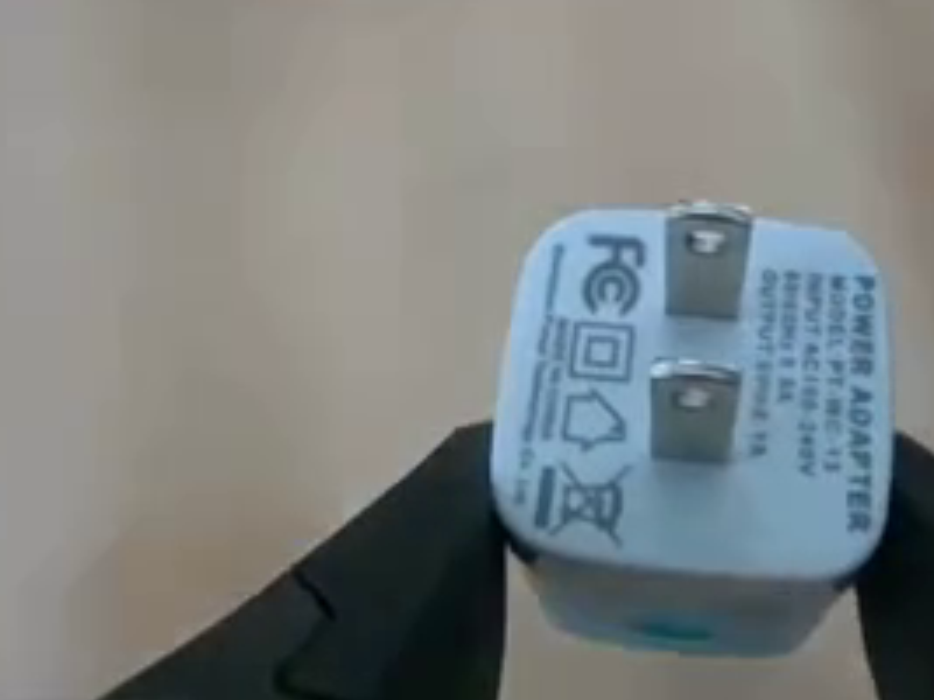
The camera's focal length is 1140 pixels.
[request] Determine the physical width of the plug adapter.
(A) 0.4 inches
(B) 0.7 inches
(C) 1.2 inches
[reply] C
